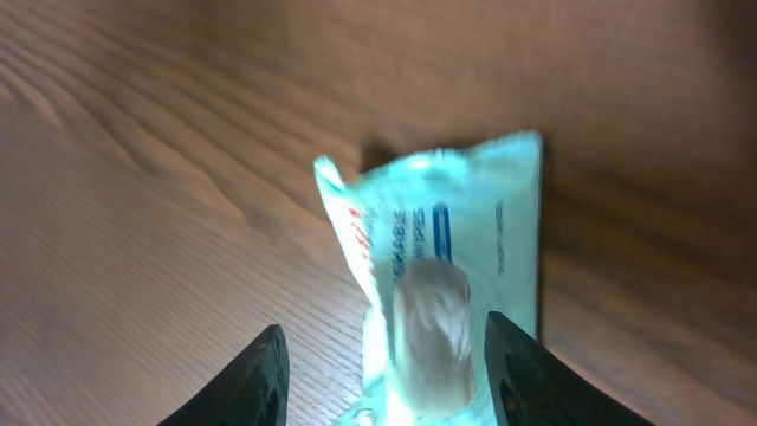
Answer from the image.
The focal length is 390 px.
distance from fingertips to the mint wipes packet (centimetres): 4.9
